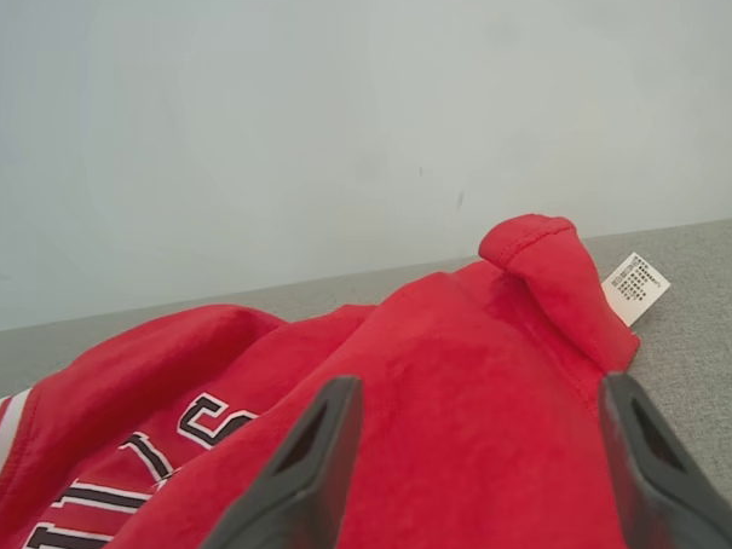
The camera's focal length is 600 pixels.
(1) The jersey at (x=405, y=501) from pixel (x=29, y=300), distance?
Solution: 71.3 centimeters
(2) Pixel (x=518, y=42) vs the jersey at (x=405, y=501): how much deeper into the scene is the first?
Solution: 32.8 centimeters
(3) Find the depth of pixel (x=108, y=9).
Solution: 62.0 centimeters
